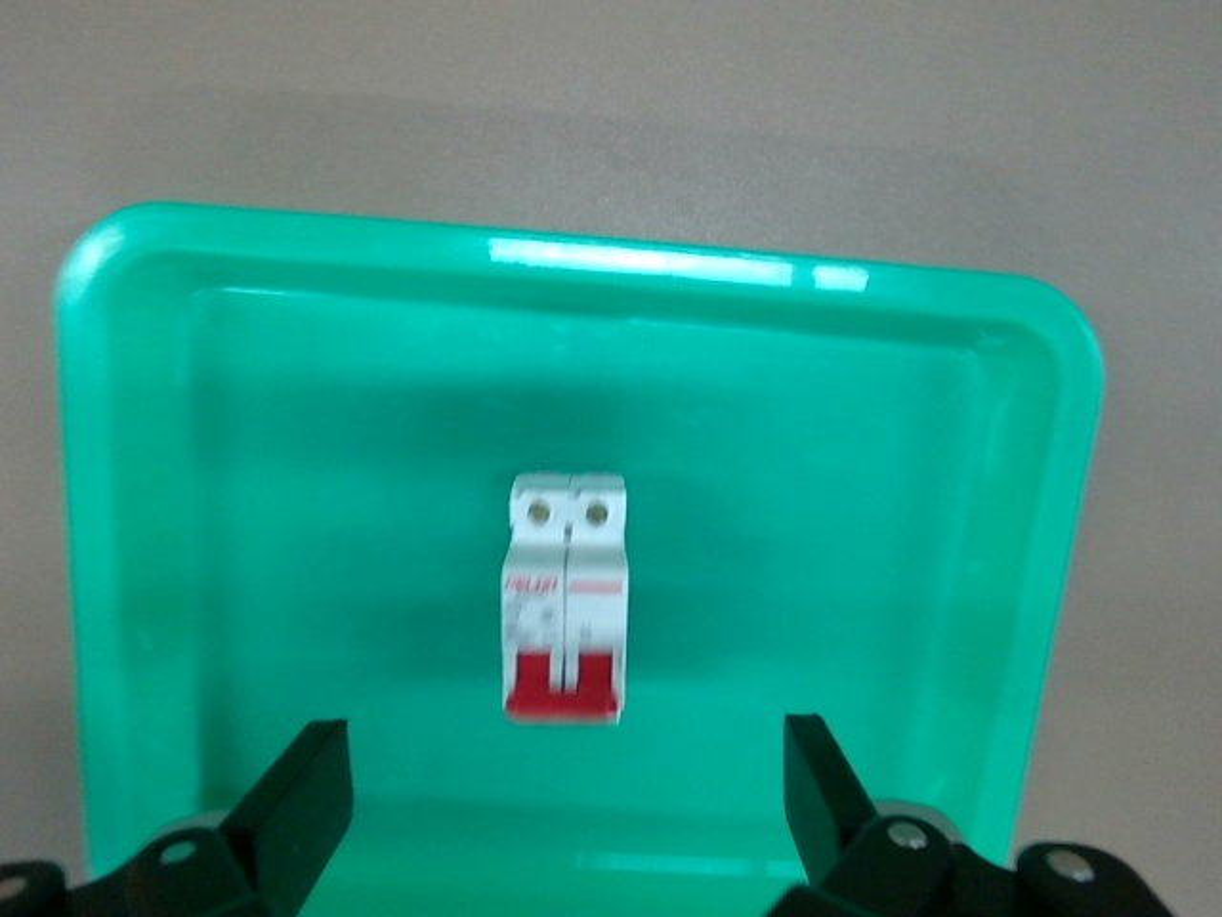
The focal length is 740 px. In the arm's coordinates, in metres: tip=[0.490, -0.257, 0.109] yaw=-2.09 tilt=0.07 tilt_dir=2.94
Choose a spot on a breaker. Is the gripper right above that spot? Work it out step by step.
Breaker: at (566, 598)
Where the gripper would land: (572, 641)
Offset right in the image ~ -0.002 m
Offset up in the image ~ 0.012 m
Image right, in the arm's axes = (cos(yaw), sin(yaw)) = (cos(-2.09), sin(-2.09)) = (-0.496, -0.868)
Image up, in the arm's axes = (-sin(yaw), cos(yaw)) = (0.868, -0.496)
Move = offset right * image right + offset up * image up = -0.002 * (-0.496, -0.868) + 0.012 * (0.868, -0.496) = (0.011, -0.004) m
Goal = tip + move = (0.490, -0.257) + (0.011, -0.004) = (0.501, -0.261) m
Length of the move = sqrt(0.011**2 + (-0.004)**2) = 0.012 m
Lined up (within 0.02 m)? 0.012 < 0.02, so yes
